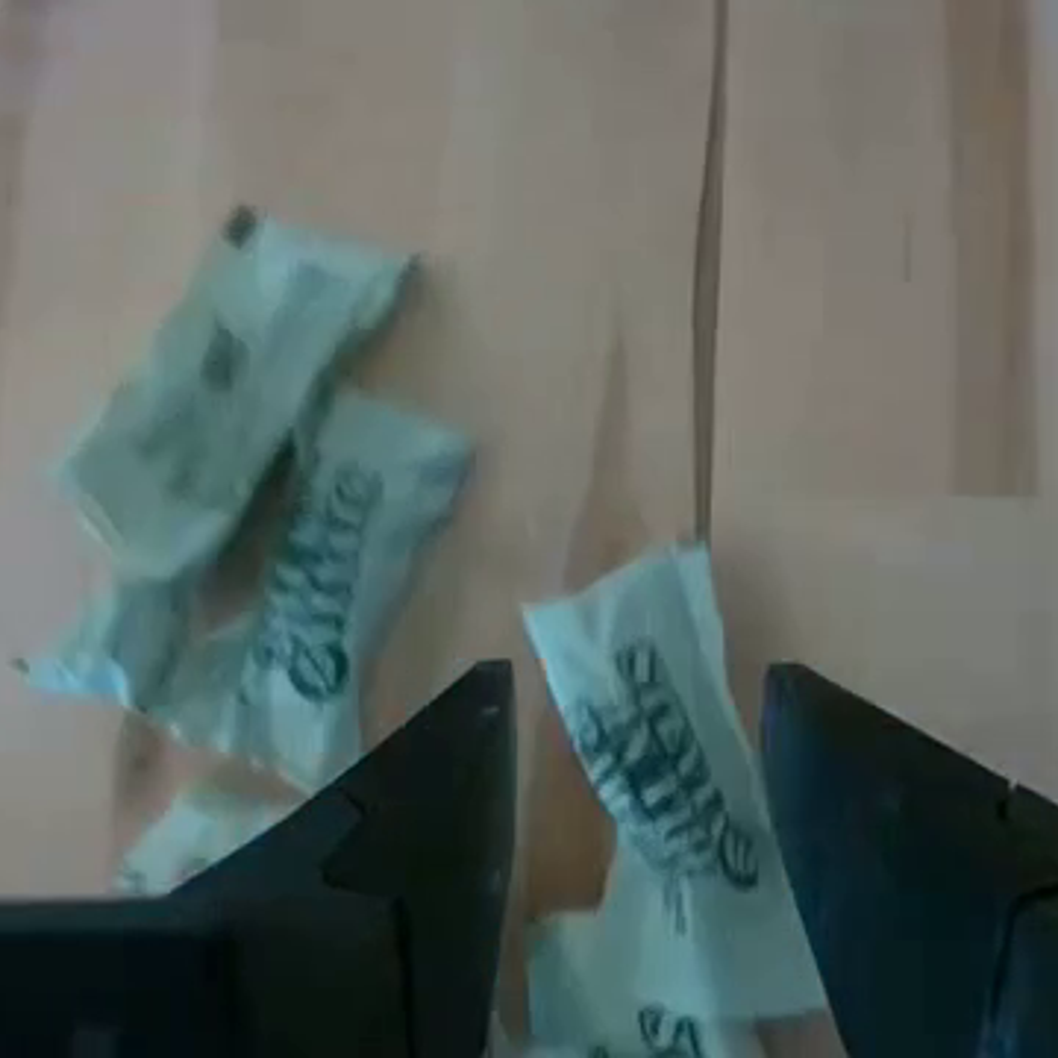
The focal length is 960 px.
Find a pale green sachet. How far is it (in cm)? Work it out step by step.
Location: (289, 298)
Endpoints: (156, 337), (289, 434)
Size in pixels = √((289 - 156)² + (434 - 337)²) = 165 px
Physical size ≈ 2.4 cm
Distance = focal length × physical size / size in pixels = 960 × 2.4 / 165 = 14.0 cm
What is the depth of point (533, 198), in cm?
14.8
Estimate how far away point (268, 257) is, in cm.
15.0
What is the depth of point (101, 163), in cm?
16.3
